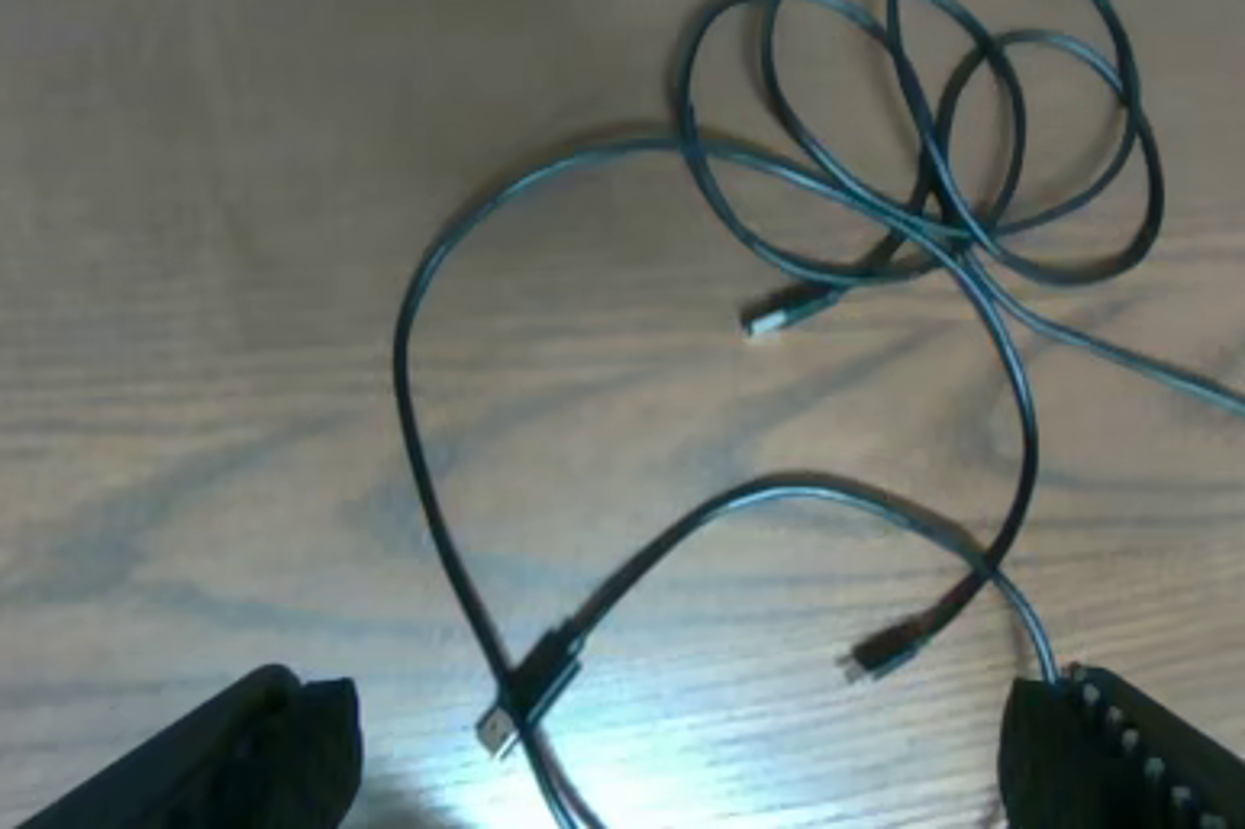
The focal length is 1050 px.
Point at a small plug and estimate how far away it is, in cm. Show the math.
Location: (543, 675)
Endpoints: (484, 743), (577, 635)
Size in pixels = √((577 − 484)² + (743 − 635)²) = 143 px
Real size ≈ 4.5 cm
Depth = focal length × real size ÷ size in pixels = 1050 × 4.5 ÷ 143 = 33.0 cm
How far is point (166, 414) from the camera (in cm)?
34.0
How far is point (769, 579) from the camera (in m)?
0.366
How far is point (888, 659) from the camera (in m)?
0.361
